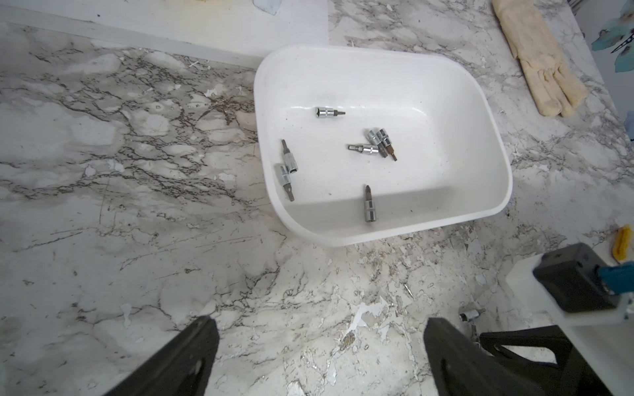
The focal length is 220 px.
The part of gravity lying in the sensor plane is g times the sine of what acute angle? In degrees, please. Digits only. 22
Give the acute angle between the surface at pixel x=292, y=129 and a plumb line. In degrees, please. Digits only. 89
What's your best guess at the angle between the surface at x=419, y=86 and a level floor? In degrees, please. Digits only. 82
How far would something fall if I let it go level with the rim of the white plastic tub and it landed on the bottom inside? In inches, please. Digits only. 2.5
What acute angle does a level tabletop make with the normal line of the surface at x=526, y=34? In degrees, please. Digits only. 89
